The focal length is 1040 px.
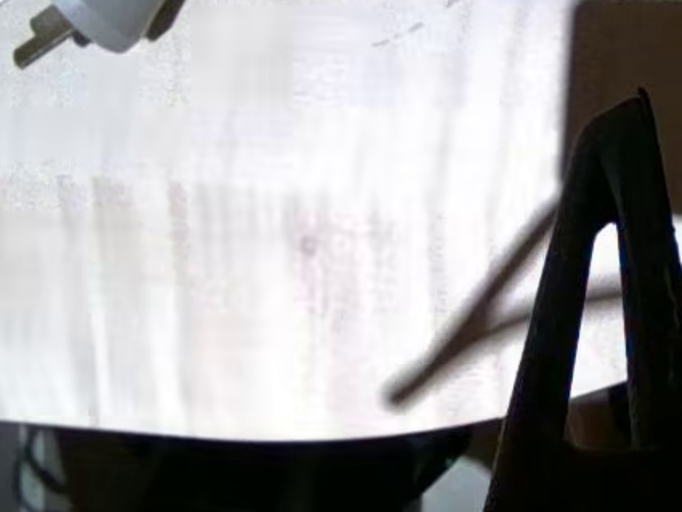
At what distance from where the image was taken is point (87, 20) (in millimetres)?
276

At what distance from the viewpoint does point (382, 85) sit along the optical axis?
11.17 inches

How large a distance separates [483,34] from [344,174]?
0.056 meters

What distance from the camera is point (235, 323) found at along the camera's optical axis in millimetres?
319

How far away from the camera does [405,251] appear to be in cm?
29.5

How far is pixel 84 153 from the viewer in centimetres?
31.9

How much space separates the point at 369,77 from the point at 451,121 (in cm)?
2.5

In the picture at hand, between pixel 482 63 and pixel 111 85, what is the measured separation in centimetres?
10.6

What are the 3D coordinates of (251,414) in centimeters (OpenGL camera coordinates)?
(-2.4, -4.6, -32.6)

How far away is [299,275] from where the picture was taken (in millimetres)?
308

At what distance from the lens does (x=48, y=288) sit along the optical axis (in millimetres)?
335

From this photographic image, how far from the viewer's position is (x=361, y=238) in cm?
29.9

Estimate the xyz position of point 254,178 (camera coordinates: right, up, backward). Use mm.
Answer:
(-23, 22, -304)

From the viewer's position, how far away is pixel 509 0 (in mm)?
265

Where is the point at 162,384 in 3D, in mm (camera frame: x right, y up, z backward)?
(-50, -37, -332)
